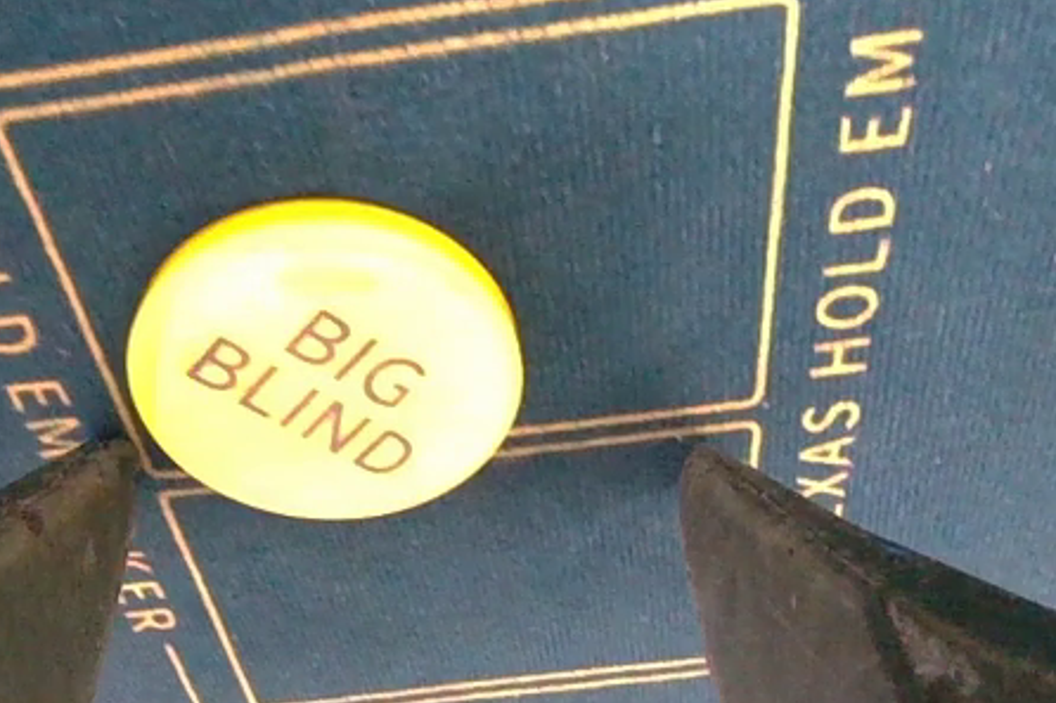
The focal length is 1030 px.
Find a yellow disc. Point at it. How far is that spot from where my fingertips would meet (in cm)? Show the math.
Where the fingertips would meet: at (400, 460), depth ≈ 14.9 cm
Yellow disc: at (327, 377), depth ≈ 13.0 cm
Ahead = object depth − fingertip depth = 13.0 − 14.9 = -1.9 cm
Right of the fingertips ≈ -0.9 cm
Down from the fingertips ≈ -1.3 cm
Distance = √(ahead² + right² + down²) = √((-1.9)² + (-0.9)² + (-1.3)²) = 2.5 cm
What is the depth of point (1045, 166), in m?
0.120
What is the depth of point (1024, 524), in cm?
16.1
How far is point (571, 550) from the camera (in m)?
0.163
